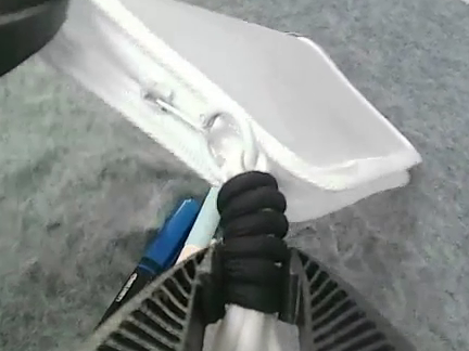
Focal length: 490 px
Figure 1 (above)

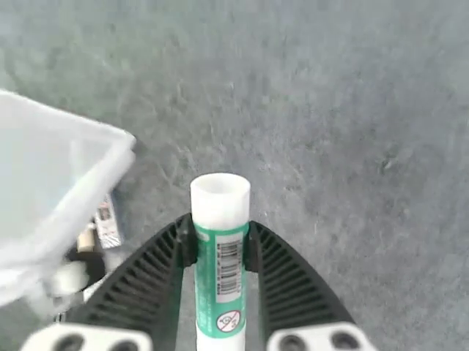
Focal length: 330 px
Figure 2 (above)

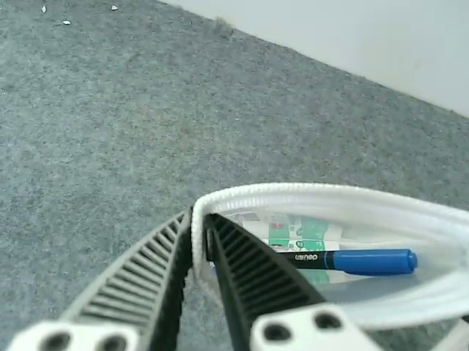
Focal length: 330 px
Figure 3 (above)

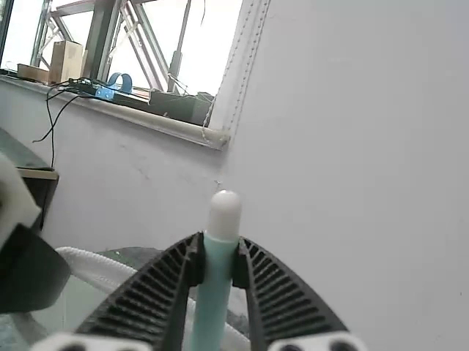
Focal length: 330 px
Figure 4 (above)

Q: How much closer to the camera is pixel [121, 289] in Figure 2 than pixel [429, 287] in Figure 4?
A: 11.5 in.
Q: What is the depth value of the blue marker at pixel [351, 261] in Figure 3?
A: 6.3 in.
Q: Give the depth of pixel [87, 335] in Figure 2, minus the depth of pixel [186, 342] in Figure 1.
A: -0.9 in.
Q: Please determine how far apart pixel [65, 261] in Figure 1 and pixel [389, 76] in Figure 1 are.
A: 10.8 in.
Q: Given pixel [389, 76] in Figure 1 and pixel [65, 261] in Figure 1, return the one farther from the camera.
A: Pixel [389, 76] in Figure 1.
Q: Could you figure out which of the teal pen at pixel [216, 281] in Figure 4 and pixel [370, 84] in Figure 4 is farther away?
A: Pixel [370, 84] in Figure 4.
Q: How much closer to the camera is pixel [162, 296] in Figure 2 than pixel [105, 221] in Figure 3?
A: 8.0 in.
